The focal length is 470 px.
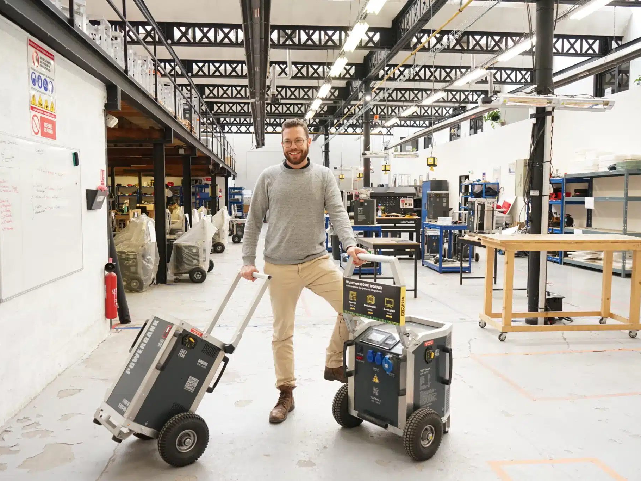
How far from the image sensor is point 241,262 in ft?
32.6

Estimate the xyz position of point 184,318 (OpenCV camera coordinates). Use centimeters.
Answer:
(-153, 87, 537)

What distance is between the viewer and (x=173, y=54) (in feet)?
25.5

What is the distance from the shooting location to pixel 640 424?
278cm

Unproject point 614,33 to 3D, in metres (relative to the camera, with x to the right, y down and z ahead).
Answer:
(6.84, -4.80, 10.96)

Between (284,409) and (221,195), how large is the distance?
1885 cm

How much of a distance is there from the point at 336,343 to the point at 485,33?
1123cm

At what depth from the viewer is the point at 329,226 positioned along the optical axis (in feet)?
33.4

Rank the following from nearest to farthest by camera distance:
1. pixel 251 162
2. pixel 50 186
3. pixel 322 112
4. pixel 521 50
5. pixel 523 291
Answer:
pixel 50 186
pixel 523 291
pixel 521 50
pixel 322 112
pixel 251 162

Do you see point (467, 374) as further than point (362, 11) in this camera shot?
No

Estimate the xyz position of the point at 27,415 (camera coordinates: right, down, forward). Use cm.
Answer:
(-177, 105, 288)

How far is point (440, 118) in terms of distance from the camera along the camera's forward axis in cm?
2067

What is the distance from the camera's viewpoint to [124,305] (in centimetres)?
481

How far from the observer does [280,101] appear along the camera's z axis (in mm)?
20422

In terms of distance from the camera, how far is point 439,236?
29.0 ft

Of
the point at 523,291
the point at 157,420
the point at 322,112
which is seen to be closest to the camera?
the point at 157,420

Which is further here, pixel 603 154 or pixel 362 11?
pixel 603 154

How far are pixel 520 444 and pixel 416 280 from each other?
4149 mm

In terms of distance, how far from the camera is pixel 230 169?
19.4 meters

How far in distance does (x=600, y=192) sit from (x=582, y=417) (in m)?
8.38

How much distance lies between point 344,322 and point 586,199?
26.2 ft

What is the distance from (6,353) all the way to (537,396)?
3.33 meters
